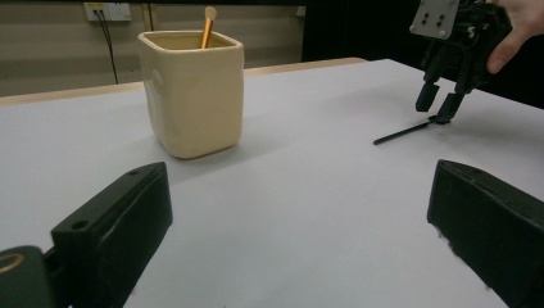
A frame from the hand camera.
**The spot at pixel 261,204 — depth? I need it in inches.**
9.6 in or so.

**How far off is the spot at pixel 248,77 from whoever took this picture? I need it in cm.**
Roughly 51.5 cm.

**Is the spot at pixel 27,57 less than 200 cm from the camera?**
Yes

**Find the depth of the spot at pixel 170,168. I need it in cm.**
Around 27.4 cm.

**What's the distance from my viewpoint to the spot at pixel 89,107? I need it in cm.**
Close to 37.0 cm.

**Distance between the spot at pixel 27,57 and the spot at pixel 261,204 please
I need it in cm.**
138.0 cm

